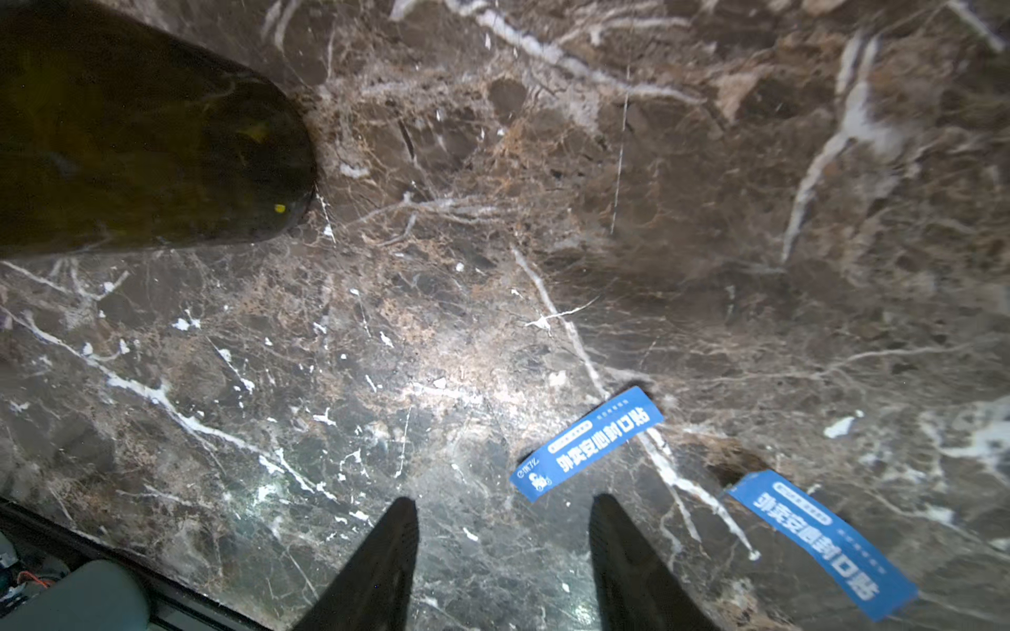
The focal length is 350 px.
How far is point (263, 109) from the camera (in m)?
0.15
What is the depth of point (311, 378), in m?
0.21
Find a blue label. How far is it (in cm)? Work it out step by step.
Pixel: (850, 559)
Edges: (811, 555), (842, 520)
Size in the image = √((842 − 811)² + (555 − 520)²) = 47 px
Actual size ≈ 1.9 cm
Depth = focal length × actual size / size in the image = 350 × 1.9 / 47 = 14.1 cm
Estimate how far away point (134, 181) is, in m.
0.11
